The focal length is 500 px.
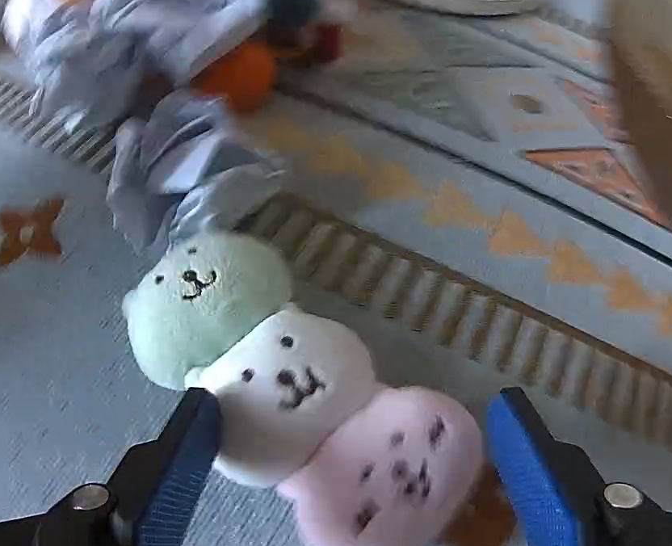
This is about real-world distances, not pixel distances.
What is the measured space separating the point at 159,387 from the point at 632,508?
13.6 centimetres

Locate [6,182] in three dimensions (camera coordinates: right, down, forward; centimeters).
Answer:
(-15.2, -4.0, 19.1)

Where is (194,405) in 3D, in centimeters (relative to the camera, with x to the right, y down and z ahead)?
(-3.1, 2.9, 10.3)

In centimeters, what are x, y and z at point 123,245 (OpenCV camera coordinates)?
(-8.1, -1.0, 17.8)

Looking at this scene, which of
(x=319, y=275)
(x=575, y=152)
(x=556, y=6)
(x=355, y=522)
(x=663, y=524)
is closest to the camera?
(x=663, y=524)

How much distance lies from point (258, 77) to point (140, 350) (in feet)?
0.41

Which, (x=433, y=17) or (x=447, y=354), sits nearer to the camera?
(x=447, y=354)

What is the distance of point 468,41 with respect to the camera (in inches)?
10.61

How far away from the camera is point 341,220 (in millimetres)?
190

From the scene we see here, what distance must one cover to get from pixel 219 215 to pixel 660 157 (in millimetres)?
165

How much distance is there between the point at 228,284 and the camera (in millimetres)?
135

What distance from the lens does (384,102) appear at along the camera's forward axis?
0.757 ft

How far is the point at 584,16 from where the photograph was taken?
312mm

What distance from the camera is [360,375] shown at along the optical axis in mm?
120

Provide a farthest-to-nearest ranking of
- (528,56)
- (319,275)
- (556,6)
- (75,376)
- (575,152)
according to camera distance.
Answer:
(556,6) > (528,56) > (575,152) > (319,275) > (75,376)

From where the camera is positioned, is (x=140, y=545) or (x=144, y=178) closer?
(x=140, y=545)

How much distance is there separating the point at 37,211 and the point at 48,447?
10.2cm

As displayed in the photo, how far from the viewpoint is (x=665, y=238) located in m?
0.20

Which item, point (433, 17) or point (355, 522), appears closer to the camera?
point (355, 522)

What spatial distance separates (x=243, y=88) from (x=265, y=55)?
17 mm

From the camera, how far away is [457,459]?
110 mm

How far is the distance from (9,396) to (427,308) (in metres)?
0.15

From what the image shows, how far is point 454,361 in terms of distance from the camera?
16.2 centimetres
